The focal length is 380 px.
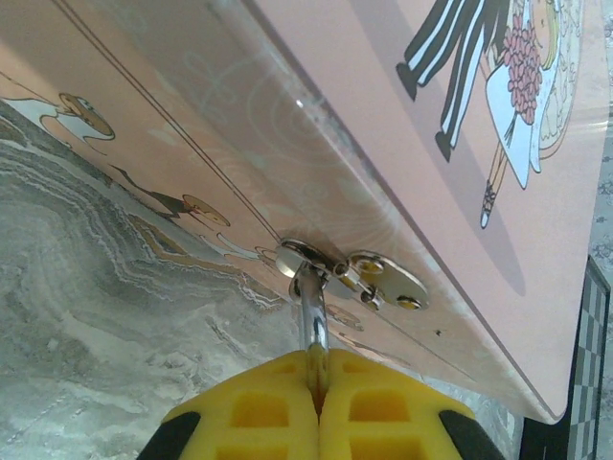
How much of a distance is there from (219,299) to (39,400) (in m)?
0.06

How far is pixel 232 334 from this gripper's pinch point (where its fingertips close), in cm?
5.7

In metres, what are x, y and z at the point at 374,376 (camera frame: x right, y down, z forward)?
(0.014, 0.029, 0.075)

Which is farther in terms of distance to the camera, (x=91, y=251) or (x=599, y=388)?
(x=599, y=388)

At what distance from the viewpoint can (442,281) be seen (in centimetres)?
7.0

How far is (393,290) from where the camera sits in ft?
0.26

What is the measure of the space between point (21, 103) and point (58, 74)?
32 millimetres

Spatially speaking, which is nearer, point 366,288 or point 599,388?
point 366,288

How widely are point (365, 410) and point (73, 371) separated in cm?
8.2

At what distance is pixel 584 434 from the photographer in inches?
17.07

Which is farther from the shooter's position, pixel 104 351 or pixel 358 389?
pixel 104 351

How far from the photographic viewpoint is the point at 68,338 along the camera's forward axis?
0.10m

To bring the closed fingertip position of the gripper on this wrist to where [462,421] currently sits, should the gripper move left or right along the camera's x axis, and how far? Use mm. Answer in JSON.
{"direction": "right", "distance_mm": 23}

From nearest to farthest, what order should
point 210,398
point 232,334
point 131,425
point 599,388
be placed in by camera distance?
1. point 210,398
2. point 131,425
3. point 232,334
4. point 599,388

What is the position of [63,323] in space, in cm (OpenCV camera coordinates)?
(-6.6, 2.5, 10.1)

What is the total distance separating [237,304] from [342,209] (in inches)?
3.66

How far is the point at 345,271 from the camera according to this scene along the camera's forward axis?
0.258ft

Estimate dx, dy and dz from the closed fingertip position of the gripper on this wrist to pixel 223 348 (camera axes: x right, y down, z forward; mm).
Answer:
(-32, 9, 46)

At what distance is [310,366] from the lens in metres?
0.07

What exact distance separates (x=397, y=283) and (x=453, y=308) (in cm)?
1.3

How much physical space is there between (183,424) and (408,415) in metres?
0.04

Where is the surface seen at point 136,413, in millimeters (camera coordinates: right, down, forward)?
(-53, 57, 117)

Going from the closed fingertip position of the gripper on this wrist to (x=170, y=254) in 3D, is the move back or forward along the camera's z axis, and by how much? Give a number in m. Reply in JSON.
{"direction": "forward", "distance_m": 0.030}

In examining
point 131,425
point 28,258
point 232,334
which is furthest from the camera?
point 232,334

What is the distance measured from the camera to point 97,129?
7.9cm

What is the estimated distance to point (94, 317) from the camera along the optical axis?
107 millimetres

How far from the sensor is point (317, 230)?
0.239 ft
